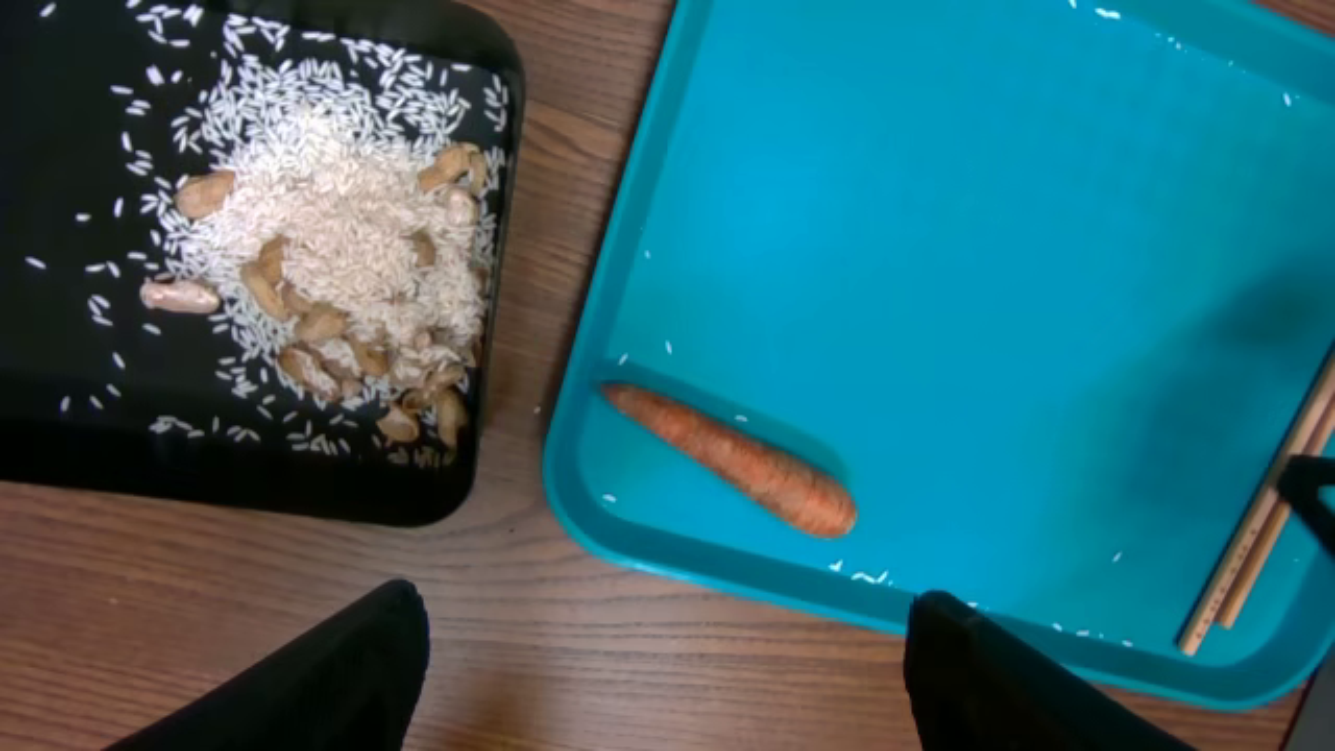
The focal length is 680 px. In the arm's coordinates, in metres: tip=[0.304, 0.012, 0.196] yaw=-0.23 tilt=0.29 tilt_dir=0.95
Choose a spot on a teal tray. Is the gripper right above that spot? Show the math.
Teal tray: pixel (966, 261)
Going straight down, the gripper lands at: (612, 369)
Gap right in the picture: about 0.155 m
Gap up in the picture: about 0.048 m
Picture right, in the arm's axes = (cos(yaw), sin(yaw)) = (cos(-0.23), sin(-0.23)) = (0.974, -0.228)
Picture up, in the arm's axes = (-sin(yaw), cos(yaw)) = (0.228, 0.974)
Move = gap right * picture right + gap up * picture up = 0.155 * (0.974, -0.228) + 0.048 * (0.228, 0.974) = (0.162, 0.011) m
New position = tip + move = (0.304, 0.012) + (0.162, 0.011) = (0.466, 0.023) m
Length of the move = sqrt(0.162^2 + 0.011^2) = 0.162 m
Lined up (within 0.02 m)? 0.162 >= 0.02, so no
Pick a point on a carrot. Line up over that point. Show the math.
Carrot: pixel (799, 493)
Going straight down, the gripper lands at: (612, 369)
Gap right in the picture: about 0.079 m
Gap up in the picture: about -0.050 m
Picture right, in the arm's axes = (cos(yaw), sin(yaw)) = (cos(-0.23), sin(-0.23)) = (0.974, -0.228)
Picture up, in the arm's axes = (-sin(yaw), cos(yaw)) = (0.228, 0.974)
Move = gap right * picture right + gap up * picture up = 0.079 * (0.974, -0.228) + (-0.050) * (0.228, 0.974) = (0.066, -0.067) m
New position = tip + move = (0.304, 0.012) + (0.066, -0.067) = (0.370, -0.055) m
Length of the move = sqrt(0.066^2 + (-0.067)^2) = 0.094 m
Lined up before the move (within 0.02 m)? 0.094 >= 0.02, so no
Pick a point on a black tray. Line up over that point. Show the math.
Black tray: pixel (80, 51)
Going straight down, the gripper lands at: (612, 369)
Gap right in the picture: about -0.193 m
Gap up in the picture: about 0.120 m
Picture right, in the arm's axes = (cos(yaw), sin(yaw)) = (cos(-0.23), sin(-0.23)) = (0.974, -0.228)
Picture up, in the arm's axes = (-sin(yaw), cos(yaw)) = (0.228, 0.974)
Move = gap right * picture right + gap up * picture up = -0.193 * (0.974, -0.228) + 0.120 * (0.228, 0.974) = (-0.161, 0.161) m
New position = tip + move = (0.304, 0.012) + (-0.161, 0.161) = (0.143, 0.173) m
Length of the move = sqrt((-0.161)^2 + 0.161^2) = 0.228 m
Lined up before the move (within 0.02 m)? 0.228 >= 0.02, so no
